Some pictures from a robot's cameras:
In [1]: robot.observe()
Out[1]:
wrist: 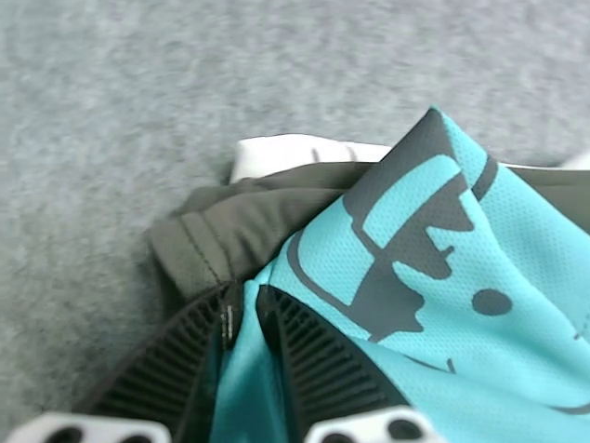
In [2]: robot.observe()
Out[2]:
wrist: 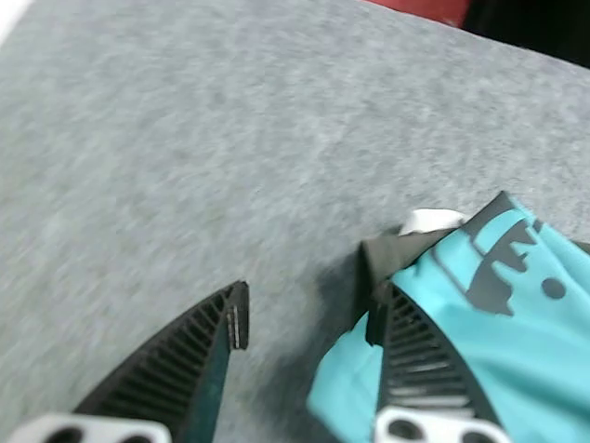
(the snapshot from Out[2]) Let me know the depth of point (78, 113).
355 millimeters
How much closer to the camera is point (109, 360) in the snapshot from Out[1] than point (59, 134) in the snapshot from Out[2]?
153 millimeters
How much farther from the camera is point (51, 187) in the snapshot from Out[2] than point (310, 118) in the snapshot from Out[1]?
150 millimeters
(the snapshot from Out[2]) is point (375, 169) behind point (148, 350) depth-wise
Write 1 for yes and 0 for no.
1
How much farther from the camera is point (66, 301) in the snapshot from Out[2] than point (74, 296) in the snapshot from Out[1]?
111 millimeters
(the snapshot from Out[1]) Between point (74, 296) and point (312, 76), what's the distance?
152 millimeters
